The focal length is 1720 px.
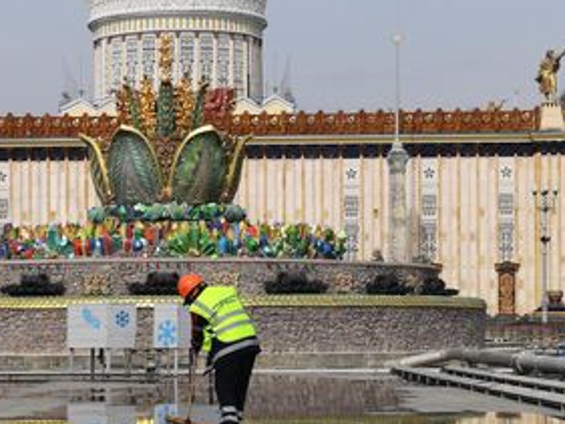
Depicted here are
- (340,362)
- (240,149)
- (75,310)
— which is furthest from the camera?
(240,149)

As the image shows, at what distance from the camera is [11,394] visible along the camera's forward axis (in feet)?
103

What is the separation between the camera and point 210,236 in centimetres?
5870

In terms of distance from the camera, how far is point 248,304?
50.4 metres

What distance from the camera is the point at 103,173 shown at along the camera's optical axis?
215 ft

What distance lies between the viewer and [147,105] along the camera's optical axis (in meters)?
64.9

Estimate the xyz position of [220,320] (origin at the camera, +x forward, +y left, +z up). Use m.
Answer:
(18.47, 0.67, -1.17)

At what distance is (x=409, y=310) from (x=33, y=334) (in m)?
11.7

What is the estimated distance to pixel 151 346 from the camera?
47.0 metres

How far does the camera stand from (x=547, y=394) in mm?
28368

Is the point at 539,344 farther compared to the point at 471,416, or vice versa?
the point at 539,344

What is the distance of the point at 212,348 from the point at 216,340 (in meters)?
0.14

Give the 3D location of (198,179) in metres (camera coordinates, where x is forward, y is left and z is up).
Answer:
(64.53, 3.17, 1.21)

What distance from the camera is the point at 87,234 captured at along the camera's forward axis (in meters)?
59.4

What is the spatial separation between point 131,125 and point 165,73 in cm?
241

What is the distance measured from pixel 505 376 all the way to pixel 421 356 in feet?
42.0

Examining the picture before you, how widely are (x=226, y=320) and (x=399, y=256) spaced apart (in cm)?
5654

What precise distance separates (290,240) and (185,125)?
788 cm

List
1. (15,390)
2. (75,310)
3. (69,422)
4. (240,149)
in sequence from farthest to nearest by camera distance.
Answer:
(240,149) > (75,310) > (15,390) > (69,422)

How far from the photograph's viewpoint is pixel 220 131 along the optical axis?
215 feet

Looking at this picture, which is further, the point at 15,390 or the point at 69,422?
the point at 15,390

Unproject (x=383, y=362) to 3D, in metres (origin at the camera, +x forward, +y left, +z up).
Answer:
(51.14, -2.98, -4.48)

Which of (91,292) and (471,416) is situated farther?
(91,292)
